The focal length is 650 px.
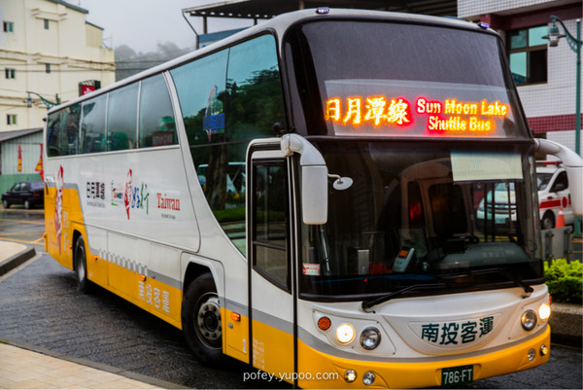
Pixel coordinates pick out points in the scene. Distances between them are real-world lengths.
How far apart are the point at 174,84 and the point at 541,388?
510cm

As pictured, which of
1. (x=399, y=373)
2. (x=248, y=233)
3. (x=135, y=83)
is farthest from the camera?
(x=135, y=83)

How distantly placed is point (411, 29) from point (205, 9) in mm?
27480

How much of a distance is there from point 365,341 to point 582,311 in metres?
3.76

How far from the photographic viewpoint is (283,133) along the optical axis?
5.29 meters

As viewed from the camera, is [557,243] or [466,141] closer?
[466,141]

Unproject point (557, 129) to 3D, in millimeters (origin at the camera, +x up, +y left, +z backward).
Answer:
(2233, -9115, -22266)

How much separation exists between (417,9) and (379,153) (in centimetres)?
2629

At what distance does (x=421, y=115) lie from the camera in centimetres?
528

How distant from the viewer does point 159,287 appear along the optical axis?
7984 mm

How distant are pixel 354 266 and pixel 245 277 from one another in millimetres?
1381

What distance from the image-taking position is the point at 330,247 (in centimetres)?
491

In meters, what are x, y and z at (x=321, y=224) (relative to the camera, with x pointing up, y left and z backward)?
(-0.21, -0.22, -4.75)

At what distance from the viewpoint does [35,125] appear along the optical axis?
57.5 m

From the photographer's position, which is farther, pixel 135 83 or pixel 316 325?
pixel 135 83

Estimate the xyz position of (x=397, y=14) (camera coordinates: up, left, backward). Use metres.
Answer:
(1.55, -0.91, -5.58)

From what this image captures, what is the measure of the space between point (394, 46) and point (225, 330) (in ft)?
10.3

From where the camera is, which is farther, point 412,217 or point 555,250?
point 555,250

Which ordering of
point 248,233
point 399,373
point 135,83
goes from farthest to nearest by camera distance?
1. point 135,83
2. point 248,233
3. point 399,373

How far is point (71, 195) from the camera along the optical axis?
11891mm

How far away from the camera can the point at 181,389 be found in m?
5.82

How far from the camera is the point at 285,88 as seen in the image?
207 inches

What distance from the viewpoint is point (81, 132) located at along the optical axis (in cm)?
1134
